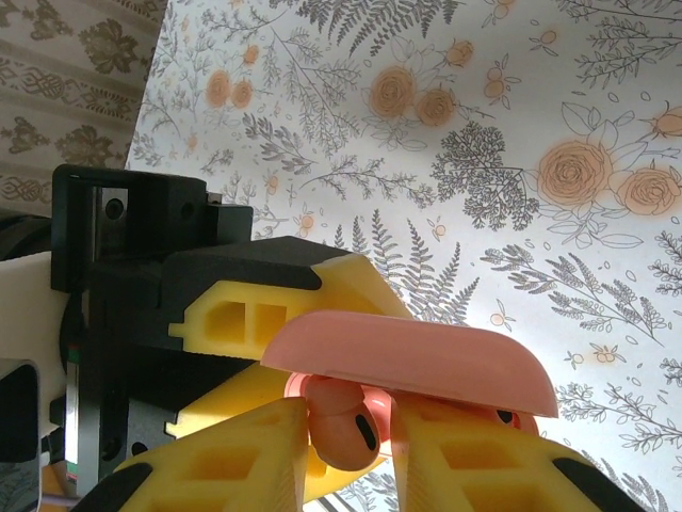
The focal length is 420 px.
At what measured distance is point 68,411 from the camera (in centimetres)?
11.4

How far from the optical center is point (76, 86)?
536 mm

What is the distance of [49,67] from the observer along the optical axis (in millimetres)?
508

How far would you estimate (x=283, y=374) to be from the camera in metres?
0.131

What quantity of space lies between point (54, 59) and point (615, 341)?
65.0 cm

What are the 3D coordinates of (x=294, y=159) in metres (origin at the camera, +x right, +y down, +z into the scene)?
(-0.046, -0.088, 0.383)

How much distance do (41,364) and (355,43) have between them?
326mm

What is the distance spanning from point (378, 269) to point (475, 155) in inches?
4.40

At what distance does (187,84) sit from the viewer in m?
0.478

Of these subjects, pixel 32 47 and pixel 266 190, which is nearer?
pixel 266 190

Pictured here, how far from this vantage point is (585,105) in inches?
9.86

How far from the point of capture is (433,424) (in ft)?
0.247

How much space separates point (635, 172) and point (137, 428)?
273 mm

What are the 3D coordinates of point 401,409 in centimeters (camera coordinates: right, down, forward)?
(1.1, 3.0, 8.1)

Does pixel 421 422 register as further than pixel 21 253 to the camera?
No

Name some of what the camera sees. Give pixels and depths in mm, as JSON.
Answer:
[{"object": "case lid", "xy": [410, 357], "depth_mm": 77}, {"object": "rounded earbud", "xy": [333, 418], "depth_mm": 88}]

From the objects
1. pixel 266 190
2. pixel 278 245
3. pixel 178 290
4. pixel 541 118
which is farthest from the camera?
pixel 266 190

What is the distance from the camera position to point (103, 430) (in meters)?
0.112
